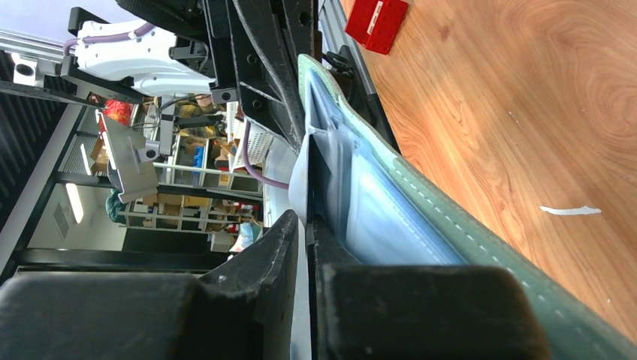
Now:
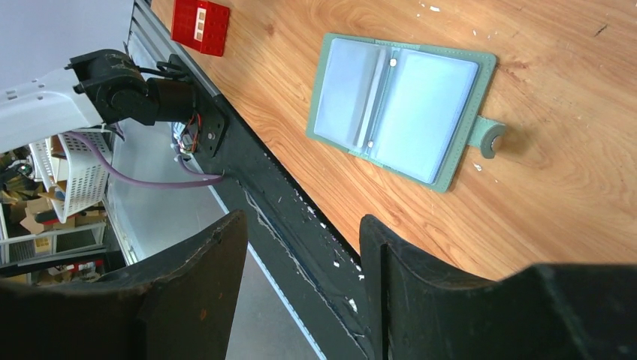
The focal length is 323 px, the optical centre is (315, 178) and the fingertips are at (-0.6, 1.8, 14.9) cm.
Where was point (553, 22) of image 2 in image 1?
out of view
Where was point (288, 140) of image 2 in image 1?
[427, 162]
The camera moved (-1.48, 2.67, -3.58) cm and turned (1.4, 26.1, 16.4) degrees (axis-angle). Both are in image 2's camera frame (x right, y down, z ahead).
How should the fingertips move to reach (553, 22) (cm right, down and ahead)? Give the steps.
Same point in image 1: out of view, so can't triangulate
Depth by eye: about 19.7 cm
Right of the camera: about 14.8 cm
Down from the camera: about -9.6 cm
From the fingertips = (right, down, depth) - fingertips = (14.8, -9.6, 19.7) - (-0.6, 1.8, 14.9) = (15.4, -11.4, 4.8) cm
Is that point where the fingertips would close? no
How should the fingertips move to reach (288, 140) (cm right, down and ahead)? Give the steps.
Same point in image 1: (427, 162)
Lens distortion: small
With the camera's turn undone = (427, 162) rotated by (-1.4, -26.1, -16.4) degrees = (270, 162)
Shift in y = 162 - 140 = 22 px
Pixels from centre = 162 - 178 = -16 px
Depth = (focal length * move down - pixels from centre * move ahead) / shift = (323 * 2.67 - (-16) * (-3.58)) / 22 = (862.41 - 57.28) / 22 = 805.13 / 22 = 36.6 cm
Right of the camera = (x - centre x) * depth / focal length = (288 - 315) * 36.6 / 323 = -3.1 cm
Down from the camera = (y - centre y) * depth / focal length = (140 - 178) * 36.6 / 323 = -4.3 cm
From the fingertips = (right, down, depth) - fingertips = (-3.1, -4.3, 36.6) - (-0.6, 1.8, 14.9) = (-2.5, -6.1, 21.7) cm
Is that point where the fingertips would close? no
